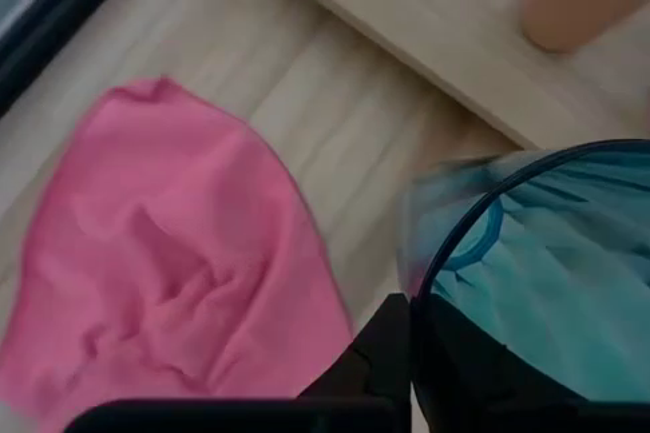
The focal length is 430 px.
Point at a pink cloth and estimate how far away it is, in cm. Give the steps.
Pixel: (179, 305)
Edge pixels: (22, 279), (311, 220)
Size in pixels = √((311 - 22)² + (279 - 220)²) = 295 px
Actual size ≈ 18.3 cm
Distance from the camera = focal length · actual size / size in pixels = 430 · 18.3 / 295 = 26.7 cm
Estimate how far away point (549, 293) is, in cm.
14.4
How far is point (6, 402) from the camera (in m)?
0.27
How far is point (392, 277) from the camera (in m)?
0.32
